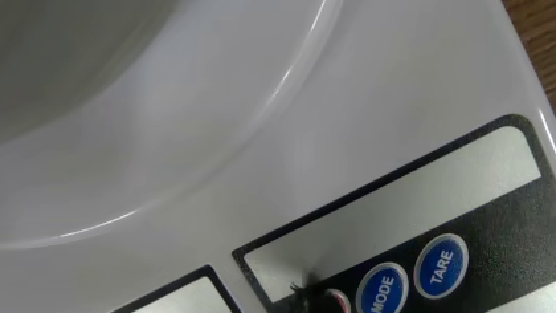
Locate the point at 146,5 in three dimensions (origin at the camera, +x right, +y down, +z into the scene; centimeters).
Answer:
(-2.5, -2.9, 8.7)

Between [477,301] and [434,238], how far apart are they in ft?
0.06

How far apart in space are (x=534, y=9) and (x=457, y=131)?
4.3 centimetres

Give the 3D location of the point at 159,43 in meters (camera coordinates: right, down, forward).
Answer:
(-0.023, -0.022, 0.087)

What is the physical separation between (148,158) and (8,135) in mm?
30

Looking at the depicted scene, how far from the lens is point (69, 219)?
9.0cm

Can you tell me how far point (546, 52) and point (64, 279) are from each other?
0.13m

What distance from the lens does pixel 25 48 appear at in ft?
0.32

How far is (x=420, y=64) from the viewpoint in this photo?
0.08 m

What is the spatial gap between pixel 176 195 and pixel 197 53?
31 millimetres

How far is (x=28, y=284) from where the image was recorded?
0.10 m

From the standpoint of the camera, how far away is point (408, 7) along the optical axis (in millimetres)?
83

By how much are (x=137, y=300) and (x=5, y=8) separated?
0.07 meters

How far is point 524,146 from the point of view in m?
0.08

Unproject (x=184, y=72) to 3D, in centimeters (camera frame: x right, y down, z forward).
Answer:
(-1.8, -1.6, 8.6)

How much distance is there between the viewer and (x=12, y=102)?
0.311 ft

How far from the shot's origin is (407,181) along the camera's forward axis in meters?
0.09

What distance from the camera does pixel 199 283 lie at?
0.323 ft
